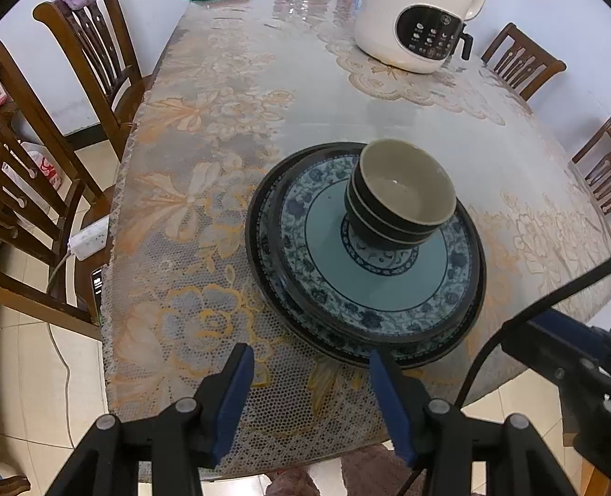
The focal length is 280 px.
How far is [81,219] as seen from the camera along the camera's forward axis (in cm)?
95.0

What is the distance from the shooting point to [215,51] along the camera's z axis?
1.080 feet

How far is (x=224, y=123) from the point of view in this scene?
24.5 centimetres

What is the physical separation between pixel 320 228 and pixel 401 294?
6.7 cm

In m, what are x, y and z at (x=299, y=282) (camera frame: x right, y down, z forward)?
(-0.003, 0.019, 0.154)

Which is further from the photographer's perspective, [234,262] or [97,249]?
[97,249]

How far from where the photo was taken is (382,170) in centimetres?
15.6

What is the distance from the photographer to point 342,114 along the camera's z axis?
27.4cm

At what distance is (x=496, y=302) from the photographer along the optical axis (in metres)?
0.194

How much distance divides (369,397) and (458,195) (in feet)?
0.667

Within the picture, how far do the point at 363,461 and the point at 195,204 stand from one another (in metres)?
0.553

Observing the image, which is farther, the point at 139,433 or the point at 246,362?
the point at 246,362

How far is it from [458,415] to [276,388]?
0.110 meters

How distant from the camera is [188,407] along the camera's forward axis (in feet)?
0.221

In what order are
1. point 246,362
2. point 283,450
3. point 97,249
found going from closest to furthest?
point 246,362, point 283,450, point 97,249

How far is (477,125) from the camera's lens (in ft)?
1.084

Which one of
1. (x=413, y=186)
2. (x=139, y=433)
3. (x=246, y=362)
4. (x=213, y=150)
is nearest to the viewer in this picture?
(x=139, y=433)

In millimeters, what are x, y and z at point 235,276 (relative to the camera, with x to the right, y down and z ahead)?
(-45, 18, 175)

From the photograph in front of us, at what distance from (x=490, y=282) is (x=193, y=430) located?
0.236 metres

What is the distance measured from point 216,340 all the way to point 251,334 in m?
0.022

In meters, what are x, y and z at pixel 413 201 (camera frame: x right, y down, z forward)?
(0.063, -0.028, 0.155)

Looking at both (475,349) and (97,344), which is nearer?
(475,349)

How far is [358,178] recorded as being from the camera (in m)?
0.140
